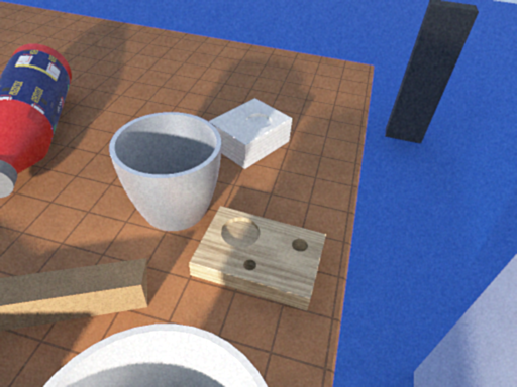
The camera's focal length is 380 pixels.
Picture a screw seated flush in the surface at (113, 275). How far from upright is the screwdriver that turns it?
Roughly 34 degrees

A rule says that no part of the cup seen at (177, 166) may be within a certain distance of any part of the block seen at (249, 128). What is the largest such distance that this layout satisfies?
Roughly 44 millimetres

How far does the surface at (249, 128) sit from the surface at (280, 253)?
Roughly 142 millimetres

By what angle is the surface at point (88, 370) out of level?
Roughly 82 degrees

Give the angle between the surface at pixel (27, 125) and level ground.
Roughly 54 degrees

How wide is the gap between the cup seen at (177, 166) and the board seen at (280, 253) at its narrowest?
Roughly 9 millimetres

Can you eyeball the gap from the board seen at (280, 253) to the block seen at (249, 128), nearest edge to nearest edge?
Roughly 68 millimetres

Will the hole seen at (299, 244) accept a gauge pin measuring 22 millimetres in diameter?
No

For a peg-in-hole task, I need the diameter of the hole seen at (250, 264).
Roughly 10 millimetres

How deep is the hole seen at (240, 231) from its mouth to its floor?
Roughly 4 millimetres

